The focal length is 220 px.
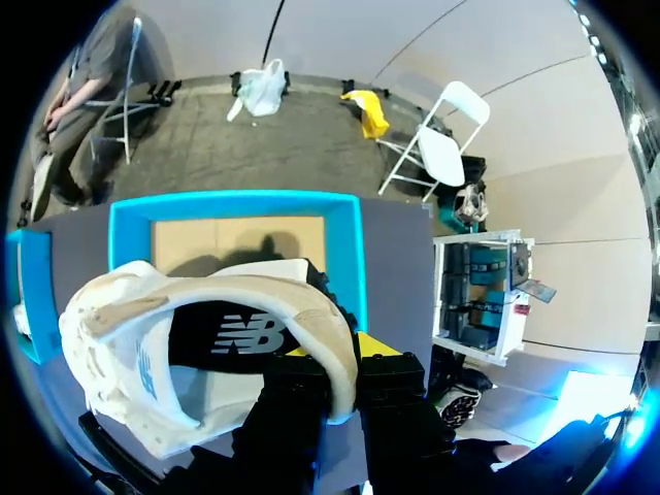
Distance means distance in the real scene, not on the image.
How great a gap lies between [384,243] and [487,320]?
1.09 m

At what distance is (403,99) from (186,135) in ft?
5.59

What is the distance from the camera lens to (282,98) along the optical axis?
115.2 cm

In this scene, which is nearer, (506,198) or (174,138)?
(174,138)

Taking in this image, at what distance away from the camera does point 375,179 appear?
4.677ft

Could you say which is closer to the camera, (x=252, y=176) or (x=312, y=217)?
(x=312, y=217)

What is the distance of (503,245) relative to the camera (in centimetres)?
124.9

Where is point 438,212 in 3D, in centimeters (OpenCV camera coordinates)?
(79.2, -34.2, 168.1)

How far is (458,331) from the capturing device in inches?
50.88

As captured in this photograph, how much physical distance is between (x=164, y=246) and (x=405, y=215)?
0.55 metres

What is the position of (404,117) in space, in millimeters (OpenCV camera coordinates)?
(538, -1218, 1609)

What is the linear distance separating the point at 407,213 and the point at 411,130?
1528 millimetres

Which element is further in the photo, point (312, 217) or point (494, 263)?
point (494, 263)

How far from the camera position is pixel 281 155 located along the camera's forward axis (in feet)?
3.79

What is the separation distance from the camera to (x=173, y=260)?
1.008ft

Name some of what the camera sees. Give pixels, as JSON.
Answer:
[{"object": "cream-white mesh sneaker", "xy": [125, 341]}]

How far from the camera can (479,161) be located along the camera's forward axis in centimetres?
131.3

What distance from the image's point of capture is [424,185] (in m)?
1.60
